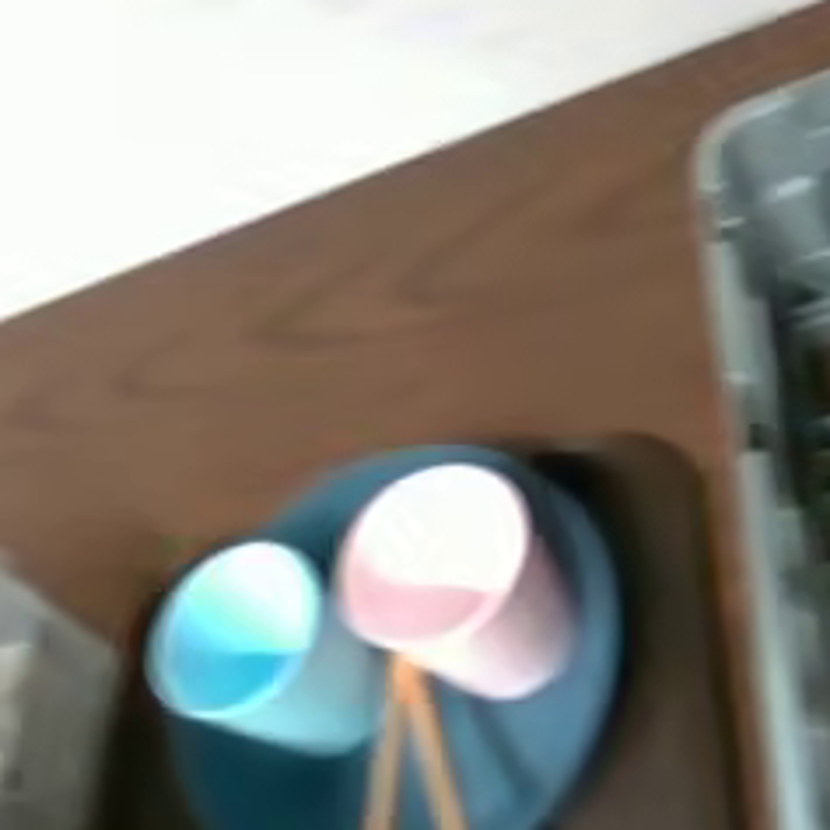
**Question:** Check whether the light blue plastic cup located at (257,667) measures more than 40 mm from side to side.
**Answer:** yes

**Question:** how far away is the light blue plastic cup located at (257,667) from the camera in this shot
**Answer:** 482 mm

